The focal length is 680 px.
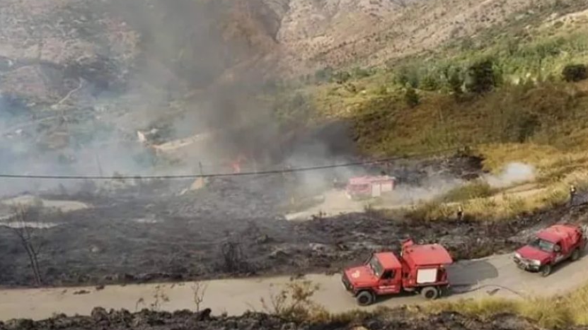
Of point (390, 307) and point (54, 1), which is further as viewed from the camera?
point (54, 1)

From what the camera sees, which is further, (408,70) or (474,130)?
(408,70)

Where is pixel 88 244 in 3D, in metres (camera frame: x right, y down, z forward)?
(-7.13, 2.77, 23.44)

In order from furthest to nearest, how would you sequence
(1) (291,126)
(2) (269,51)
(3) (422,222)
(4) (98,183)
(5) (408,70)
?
(2) (269,51) > (5) (408,70) > (1) (291,126) > (4) (98,183) > (3) (422,222)

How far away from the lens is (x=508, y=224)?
23.2m

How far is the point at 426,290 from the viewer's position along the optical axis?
57.2ft

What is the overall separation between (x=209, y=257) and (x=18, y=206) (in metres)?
12.5

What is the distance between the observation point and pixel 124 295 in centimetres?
1888

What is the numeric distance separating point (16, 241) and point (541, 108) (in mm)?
27595

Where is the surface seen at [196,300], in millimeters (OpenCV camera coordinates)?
(-2614, 3637, 18120)

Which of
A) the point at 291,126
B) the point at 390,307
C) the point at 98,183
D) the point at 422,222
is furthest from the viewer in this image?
the point at 291,126

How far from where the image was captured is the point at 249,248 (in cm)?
2237

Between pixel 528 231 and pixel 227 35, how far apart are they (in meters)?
41.8

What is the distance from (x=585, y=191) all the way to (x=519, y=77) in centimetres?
2090

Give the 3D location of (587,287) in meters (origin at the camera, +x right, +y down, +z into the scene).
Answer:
(7.48, 3.12, 17.25)

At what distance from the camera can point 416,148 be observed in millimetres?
36313

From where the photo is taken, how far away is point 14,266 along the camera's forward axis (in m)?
21.6

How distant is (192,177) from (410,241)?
1587 cm

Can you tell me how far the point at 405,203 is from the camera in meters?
27.7

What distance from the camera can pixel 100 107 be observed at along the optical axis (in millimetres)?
55727

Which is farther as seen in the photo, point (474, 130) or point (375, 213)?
point (474, 130)

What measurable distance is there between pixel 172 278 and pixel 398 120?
2493cm

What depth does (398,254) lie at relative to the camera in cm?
1912
